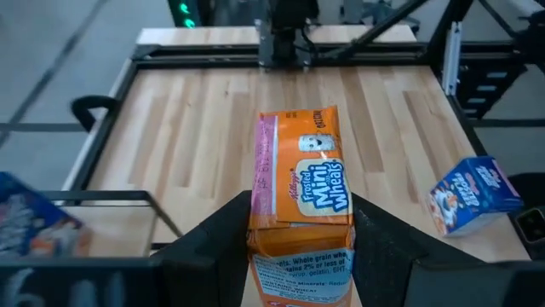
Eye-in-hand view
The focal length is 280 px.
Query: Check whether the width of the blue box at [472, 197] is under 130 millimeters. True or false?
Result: True
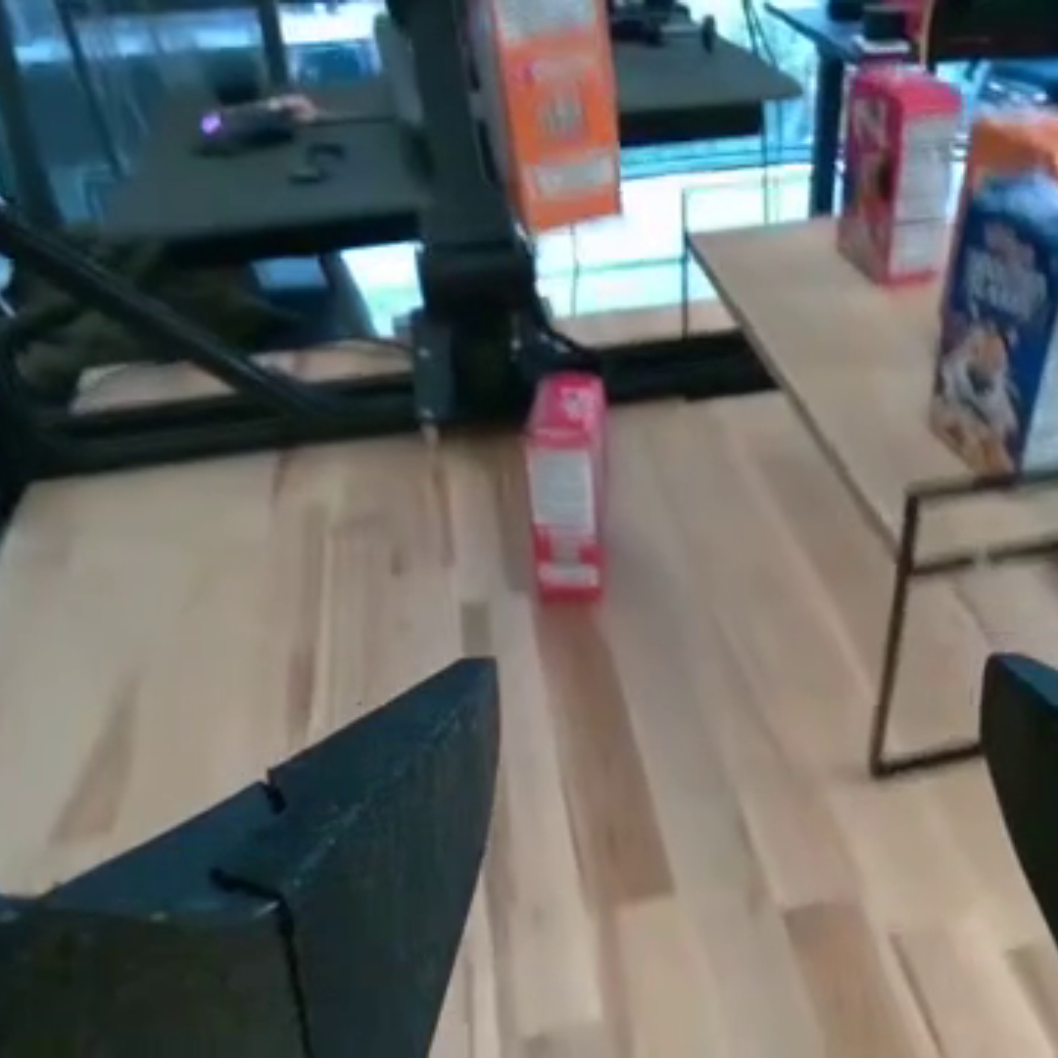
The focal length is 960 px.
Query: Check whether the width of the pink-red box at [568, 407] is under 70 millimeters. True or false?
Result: True
